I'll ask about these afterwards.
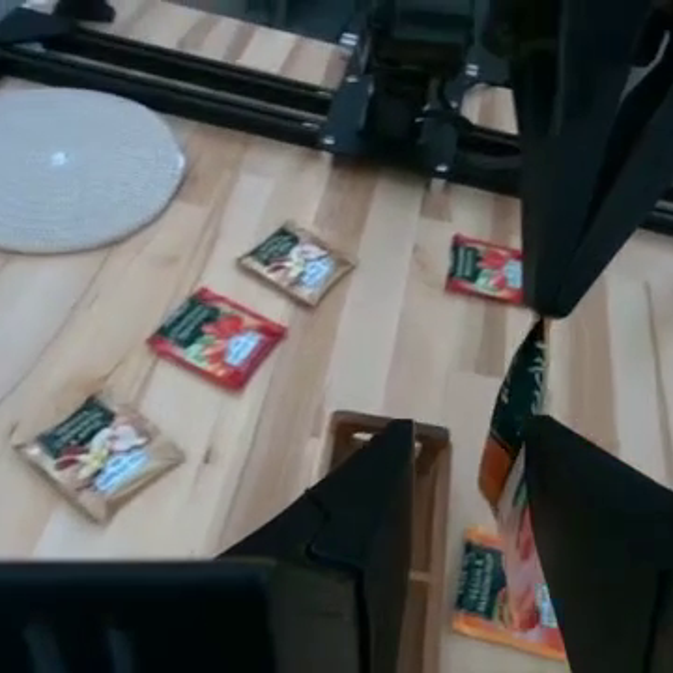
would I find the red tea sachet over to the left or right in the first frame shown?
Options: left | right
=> left
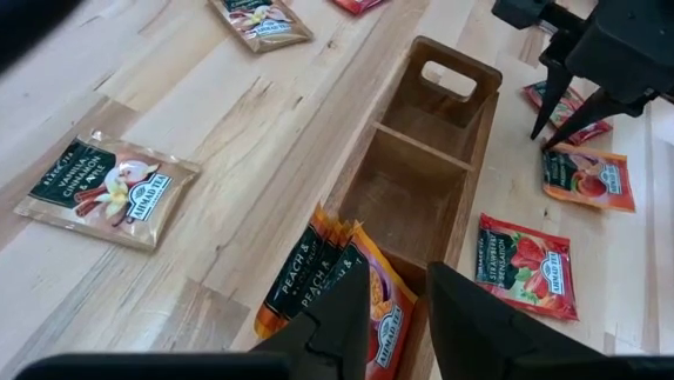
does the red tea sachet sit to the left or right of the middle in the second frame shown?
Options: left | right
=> right
